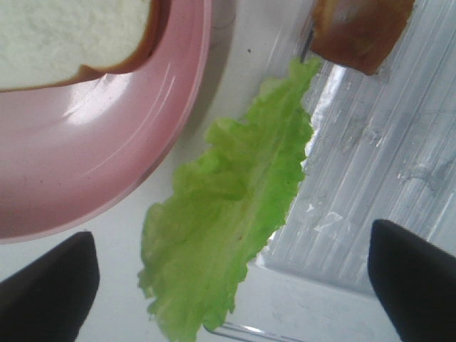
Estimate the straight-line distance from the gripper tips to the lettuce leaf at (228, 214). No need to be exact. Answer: About 12 millimetres
